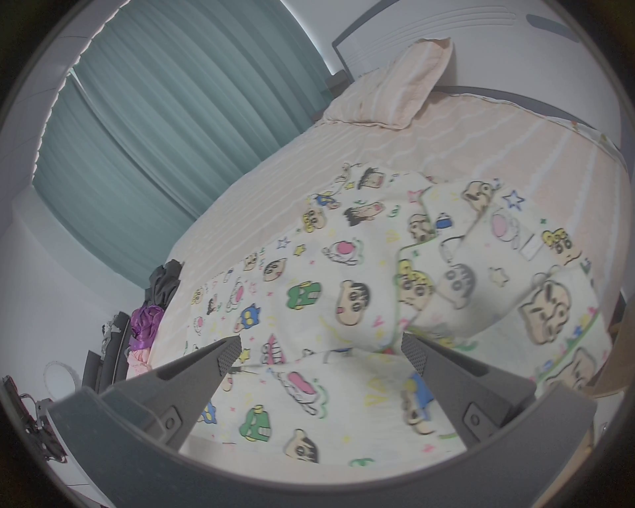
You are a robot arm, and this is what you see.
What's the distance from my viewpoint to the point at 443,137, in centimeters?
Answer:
26.3
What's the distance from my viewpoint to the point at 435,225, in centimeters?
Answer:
15.2
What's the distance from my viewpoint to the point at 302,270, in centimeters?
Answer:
24.3
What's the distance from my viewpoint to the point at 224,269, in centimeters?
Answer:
39.3
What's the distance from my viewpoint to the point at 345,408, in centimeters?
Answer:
10.9
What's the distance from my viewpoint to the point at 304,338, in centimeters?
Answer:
17.4
